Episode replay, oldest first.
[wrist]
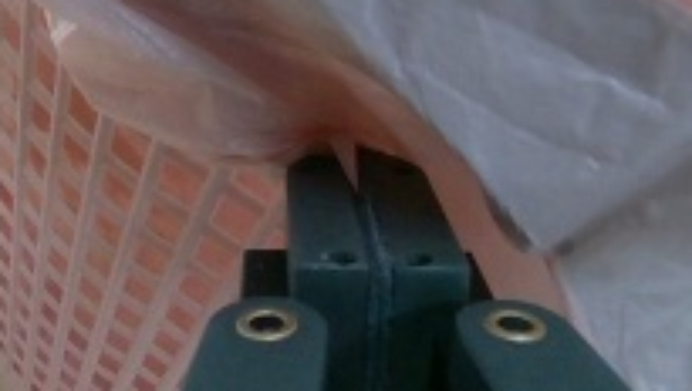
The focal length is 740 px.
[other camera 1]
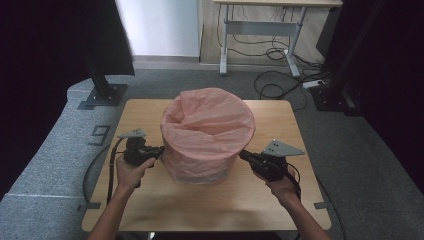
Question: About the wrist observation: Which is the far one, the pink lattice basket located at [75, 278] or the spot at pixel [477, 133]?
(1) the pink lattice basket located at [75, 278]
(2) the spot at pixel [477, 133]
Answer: 1

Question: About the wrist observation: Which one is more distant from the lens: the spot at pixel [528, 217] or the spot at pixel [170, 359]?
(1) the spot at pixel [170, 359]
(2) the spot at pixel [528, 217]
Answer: 1

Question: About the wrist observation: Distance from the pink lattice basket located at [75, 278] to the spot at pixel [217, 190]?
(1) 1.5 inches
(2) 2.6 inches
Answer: 2

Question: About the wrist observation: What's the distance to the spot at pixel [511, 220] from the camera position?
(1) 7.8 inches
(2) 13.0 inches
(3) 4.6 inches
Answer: 3

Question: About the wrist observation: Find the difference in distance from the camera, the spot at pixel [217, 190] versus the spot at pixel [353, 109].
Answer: 0.8 inches

